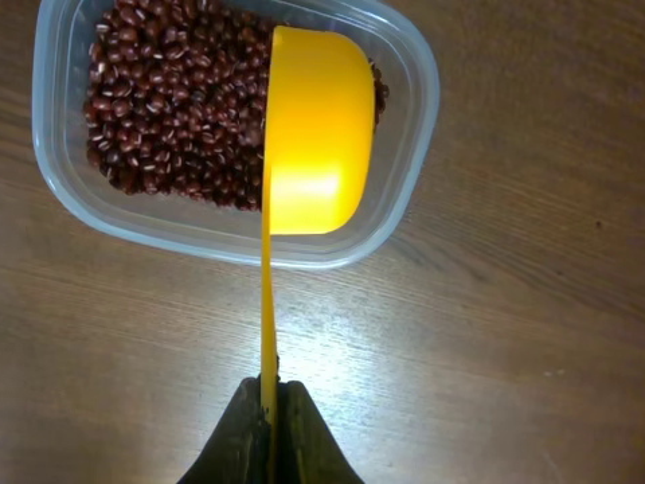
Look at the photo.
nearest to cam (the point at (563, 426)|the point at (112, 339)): The point at (112, 339)
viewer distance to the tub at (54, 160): 16.4 cm
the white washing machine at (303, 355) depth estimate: Not in view
